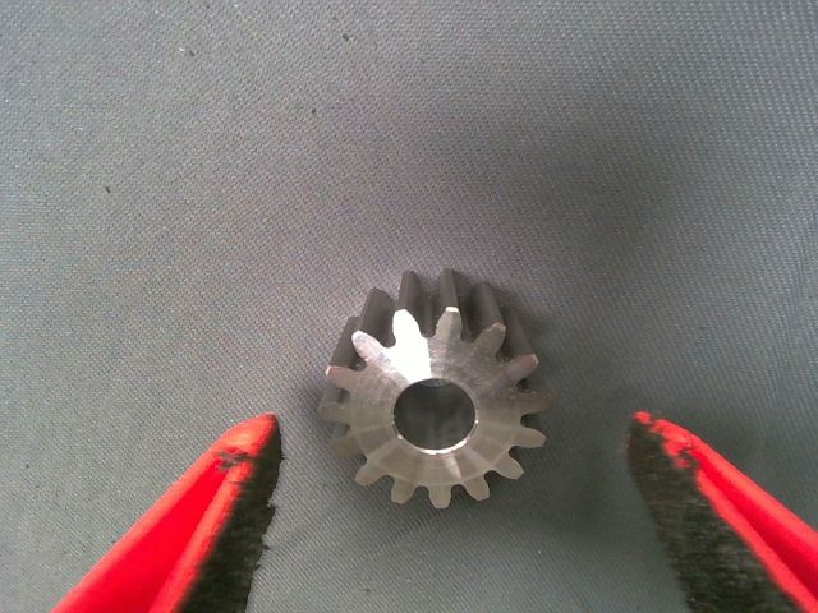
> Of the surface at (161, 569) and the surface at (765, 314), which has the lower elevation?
The surface at (765, 314) is lower.
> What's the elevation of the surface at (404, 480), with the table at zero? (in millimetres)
Its height is 26 millimetres.
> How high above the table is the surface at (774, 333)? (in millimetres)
Its height is 0 millimetres.
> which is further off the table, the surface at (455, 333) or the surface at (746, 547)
The surface at (746, 547) is higher.
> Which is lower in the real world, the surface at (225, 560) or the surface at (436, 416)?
The surface at (436, 416) is lower.
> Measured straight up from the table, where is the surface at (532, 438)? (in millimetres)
Its height is 26 millimetres.
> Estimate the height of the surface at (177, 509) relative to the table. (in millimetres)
It's 50 millimetres up.
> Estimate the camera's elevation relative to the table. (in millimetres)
It's 104 millimetres up.
